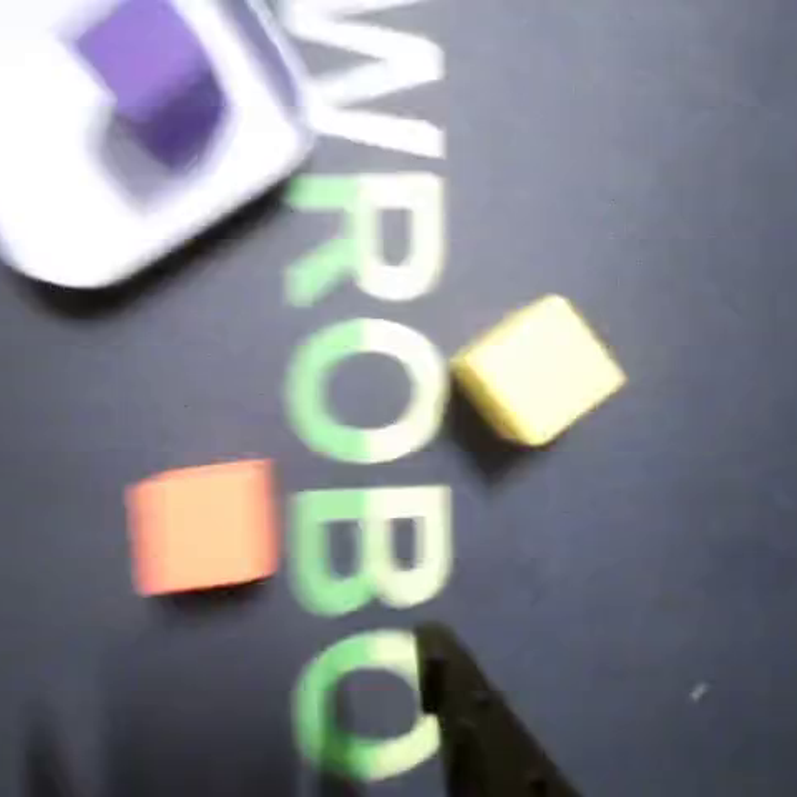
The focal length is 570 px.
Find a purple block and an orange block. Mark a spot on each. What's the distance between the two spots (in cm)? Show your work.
Purple block: pixel (146, 53), depth ≈ 13.2 cm
Orange block: pixel (201, 522), depth ≈ 13.0 cm
Offset across the image ≈ 10.8 cm
Depth offset = 13.2 − 13.0 = 0.2 cm
Straight-line distance = √(offset across the image² + depth offset²) = √(10.8² + 0.2²) = 10.8 cm
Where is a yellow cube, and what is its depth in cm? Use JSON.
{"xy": [540, 369], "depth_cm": 13.2}
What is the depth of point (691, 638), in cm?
16.6
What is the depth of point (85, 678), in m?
0.154
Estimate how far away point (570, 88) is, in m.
0.160
